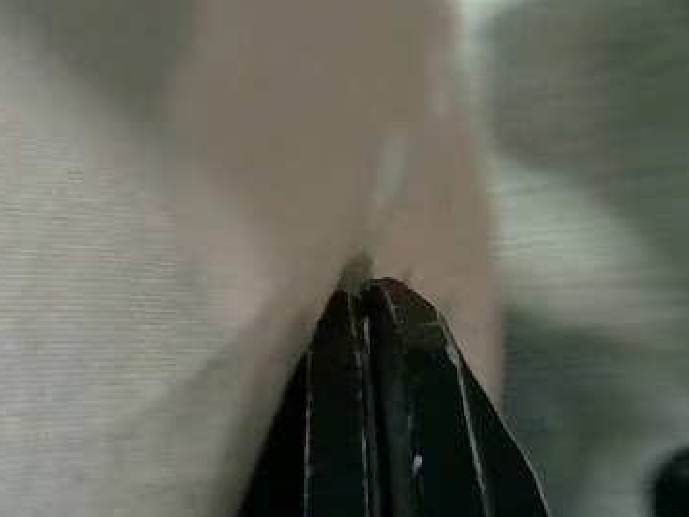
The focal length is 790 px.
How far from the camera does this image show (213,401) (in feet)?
0.229

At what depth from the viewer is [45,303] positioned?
64 mm

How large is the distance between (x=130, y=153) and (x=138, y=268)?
0.011 metres

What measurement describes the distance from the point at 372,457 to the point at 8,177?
4.0 centimetres

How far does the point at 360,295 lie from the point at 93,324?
0.033 metres

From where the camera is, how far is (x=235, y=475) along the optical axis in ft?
0.225

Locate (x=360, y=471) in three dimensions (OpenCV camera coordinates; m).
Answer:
(0.001, 0.018, 0.069)

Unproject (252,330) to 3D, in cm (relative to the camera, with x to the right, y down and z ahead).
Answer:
(-0.9, 0.7, 7.5)

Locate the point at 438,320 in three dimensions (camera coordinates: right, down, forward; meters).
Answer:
(0.009, 0.006, 0.081)

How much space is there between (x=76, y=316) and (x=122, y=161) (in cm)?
1.5

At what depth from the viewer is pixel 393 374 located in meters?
0.076

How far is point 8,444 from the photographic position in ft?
0.199

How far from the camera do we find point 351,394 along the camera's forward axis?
0.247 ft

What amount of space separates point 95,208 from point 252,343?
0.019 meters

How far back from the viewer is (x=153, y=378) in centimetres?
6.7

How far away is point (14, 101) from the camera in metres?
0.066

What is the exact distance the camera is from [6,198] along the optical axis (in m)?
0.064
